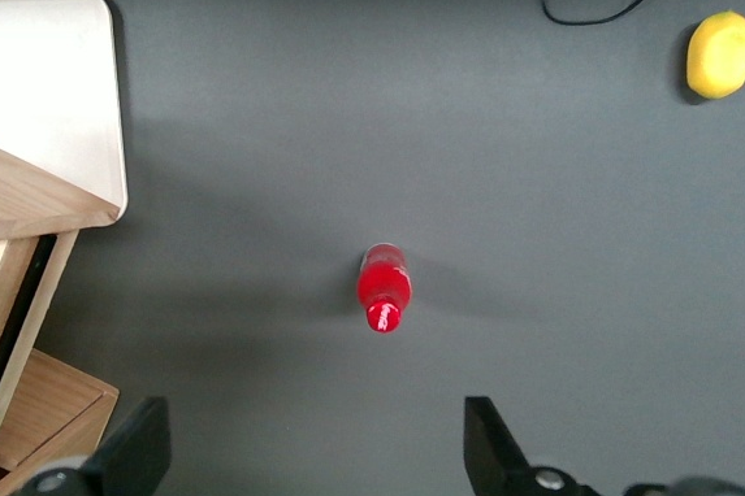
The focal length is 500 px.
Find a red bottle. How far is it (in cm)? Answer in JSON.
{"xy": [384, 286], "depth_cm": 44.1}
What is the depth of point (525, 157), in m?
0.559
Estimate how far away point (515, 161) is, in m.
0.561
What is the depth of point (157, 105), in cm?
57.7
